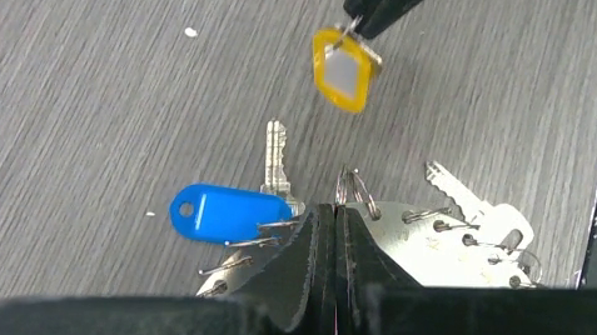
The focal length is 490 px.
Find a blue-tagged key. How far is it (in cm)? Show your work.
Location: (207, 211)
Edges: (170, 207), (272, 223)
Span in pixels = √((272 - 170)² + (223 - 207)²) = 103 px
Physical span ≈ 4.1 cm
Distance = focal length · physical span / span in pixels = 490 · 4.1 / 103 = 19.5 cm
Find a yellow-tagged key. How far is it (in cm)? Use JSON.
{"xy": [346, 64], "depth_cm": 16.2}
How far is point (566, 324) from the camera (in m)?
0.03
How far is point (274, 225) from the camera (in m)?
0.18
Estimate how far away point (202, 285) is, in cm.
18.8
